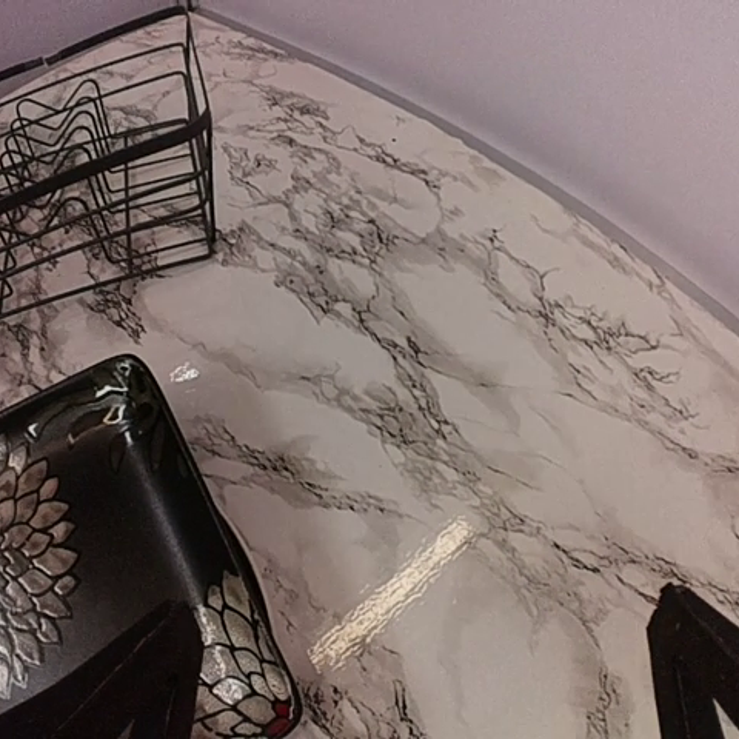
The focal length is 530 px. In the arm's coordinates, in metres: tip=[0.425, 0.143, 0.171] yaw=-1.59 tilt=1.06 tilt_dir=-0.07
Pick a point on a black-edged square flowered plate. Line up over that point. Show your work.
Black-edged square flowered plate: at (77, 519)
Going straight down, the gripper lands at: (389, 661)
Offset right in the picture ≈ -0.151 m
Offset up in the picture ≈ 0.047 m
Picture right, in the arm's axes = (cos(yaw), sin(yaw)) = (cos(-1.59), sin(-1.59)) = (-0.019, -1.000)
Picture up, in the arm's axes = (-sin(yaw), cos(yaw)) = (1.000, -0.019)
Move = offset right × picture right + offset up × picture up = -0.151 × (-0.019, -1.000) + 0.047 × (1.000, -0.019) = (0.050, 0.150) m
Target = tip + move = (0.425, 0.143) + (0.050, 0.150) = (0.475, 0.293) m
Distance to move = √(0.050² + 0.150²) = 0.158 m
Lined up to begin with (within 0.02 m)? 0.158 ≥ 0.02, so no
